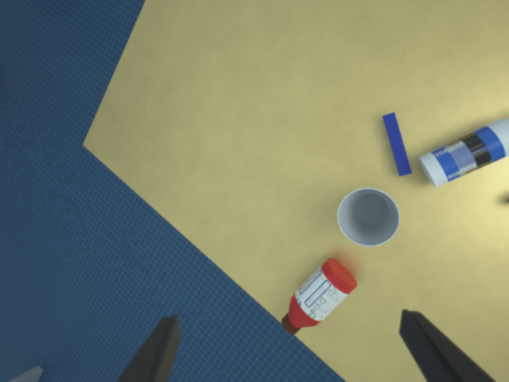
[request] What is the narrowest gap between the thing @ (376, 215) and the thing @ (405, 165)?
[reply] Approx. 3.4 cm
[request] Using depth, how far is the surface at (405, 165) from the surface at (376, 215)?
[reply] Approx. 8.1 cm
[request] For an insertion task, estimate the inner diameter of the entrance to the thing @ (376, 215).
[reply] Approx. 6.9 cm
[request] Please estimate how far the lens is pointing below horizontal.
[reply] Approx. 67 degrees
